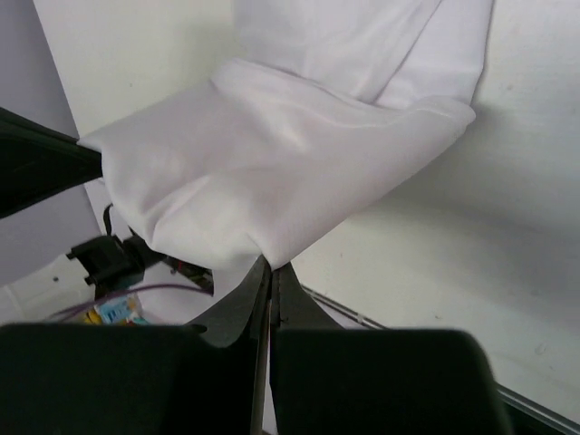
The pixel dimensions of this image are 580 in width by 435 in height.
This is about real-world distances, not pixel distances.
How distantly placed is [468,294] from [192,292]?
498mm

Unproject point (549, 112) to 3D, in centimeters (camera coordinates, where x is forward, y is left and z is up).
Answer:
(20.9, -15.5, 6.6)

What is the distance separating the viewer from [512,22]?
203mm

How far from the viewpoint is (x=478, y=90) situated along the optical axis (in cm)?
22.8

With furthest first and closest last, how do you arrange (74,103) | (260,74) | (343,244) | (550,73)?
(74,103)
(343,244)
(260,74)
(550,73)

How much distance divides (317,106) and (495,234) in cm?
16.1

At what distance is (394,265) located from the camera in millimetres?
333

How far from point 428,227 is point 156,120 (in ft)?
0.74

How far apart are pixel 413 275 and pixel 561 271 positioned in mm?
111

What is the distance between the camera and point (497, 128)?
0.23 meters

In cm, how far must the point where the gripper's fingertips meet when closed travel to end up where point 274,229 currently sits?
1.7

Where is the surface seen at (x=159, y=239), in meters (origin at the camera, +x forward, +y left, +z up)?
(0.182, 0.068, -0.009)

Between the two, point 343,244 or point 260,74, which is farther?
point 343,244

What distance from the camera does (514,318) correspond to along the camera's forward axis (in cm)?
27.8

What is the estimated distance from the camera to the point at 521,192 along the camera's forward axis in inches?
9.35

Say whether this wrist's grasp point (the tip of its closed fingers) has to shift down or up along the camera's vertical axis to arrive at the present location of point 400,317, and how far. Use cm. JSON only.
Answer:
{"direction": "down", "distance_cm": 7.8}

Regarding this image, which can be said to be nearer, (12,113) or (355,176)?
(355,176)

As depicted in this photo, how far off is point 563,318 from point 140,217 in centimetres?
29.5

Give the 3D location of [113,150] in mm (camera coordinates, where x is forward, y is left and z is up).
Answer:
(222, 111, 46)

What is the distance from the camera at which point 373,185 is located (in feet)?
0.60

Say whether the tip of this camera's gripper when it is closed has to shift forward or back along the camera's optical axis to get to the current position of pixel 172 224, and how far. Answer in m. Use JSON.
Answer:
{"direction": "forward", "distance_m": 0.026}

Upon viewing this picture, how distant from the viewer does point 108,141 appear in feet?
0.75

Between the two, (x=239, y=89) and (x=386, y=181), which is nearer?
(x=386, y=181)

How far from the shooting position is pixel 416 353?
0.03 meters

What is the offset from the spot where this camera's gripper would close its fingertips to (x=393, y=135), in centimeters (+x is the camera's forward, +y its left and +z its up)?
(6.1, -6.8, 6.9)

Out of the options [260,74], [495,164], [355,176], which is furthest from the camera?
[260,74]

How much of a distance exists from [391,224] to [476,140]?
0.10 meters
